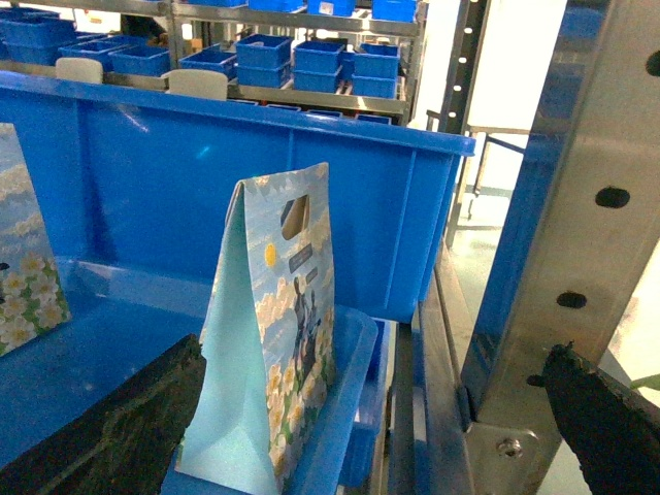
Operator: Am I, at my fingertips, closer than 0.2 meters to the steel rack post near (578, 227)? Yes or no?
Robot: yes
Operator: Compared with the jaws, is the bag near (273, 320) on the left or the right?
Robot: left
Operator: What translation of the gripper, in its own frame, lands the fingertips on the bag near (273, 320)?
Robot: left by 0.039 meters, down by 0.048 meters, forward by 0.070 meters
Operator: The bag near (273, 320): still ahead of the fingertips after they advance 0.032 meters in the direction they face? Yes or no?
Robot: yes
